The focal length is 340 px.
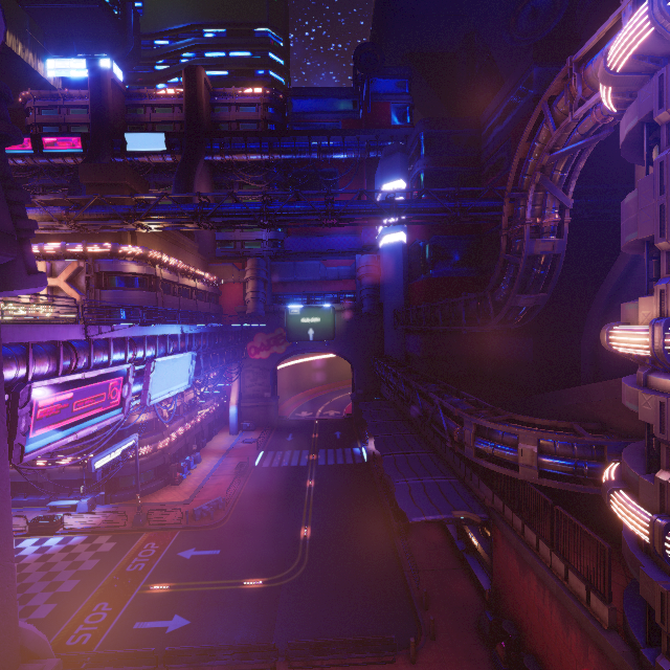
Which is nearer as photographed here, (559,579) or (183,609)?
(559,579)

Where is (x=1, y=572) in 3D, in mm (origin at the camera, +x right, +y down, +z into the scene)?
(-10474, 7449, 10523)

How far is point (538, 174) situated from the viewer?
1562cm

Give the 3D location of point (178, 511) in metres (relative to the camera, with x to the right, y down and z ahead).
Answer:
(-13.29, 14.98, 28.45)

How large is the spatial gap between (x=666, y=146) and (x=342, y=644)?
22.6m

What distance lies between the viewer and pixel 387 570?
69.6 feet

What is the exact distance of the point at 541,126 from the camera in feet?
51.3

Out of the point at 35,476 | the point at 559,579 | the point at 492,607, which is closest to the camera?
the point at 559,579

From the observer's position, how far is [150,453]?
3212 centimetres

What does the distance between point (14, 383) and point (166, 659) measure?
1450 cm

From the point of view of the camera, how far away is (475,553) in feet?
68.3

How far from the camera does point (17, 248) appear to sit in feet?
39.8

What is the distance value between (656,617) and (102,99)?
77.6 meters

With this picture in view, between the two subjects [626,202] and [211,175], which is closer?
[626,202]

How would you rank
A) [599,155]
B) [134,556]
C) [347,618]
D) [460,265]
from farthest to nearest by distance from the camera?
[460,265] > [599,155] > [134,556] > [347,618]

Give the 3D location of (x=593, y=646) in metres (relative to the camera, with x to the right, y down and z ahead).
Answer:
(8.06, 9.73, 10.47)

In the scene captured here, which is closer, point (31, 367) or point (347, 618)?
point (31, 367)

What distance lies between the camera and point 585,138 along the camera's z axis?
47.5 ft

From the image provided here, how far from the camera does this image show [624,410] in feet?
45.4

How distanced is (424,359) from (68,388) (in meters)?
37.0

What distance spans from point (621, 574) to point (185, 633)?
65.7 feet

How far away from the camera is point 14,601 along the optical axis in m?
10.9

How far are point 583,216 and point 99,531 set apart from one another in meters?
46.1
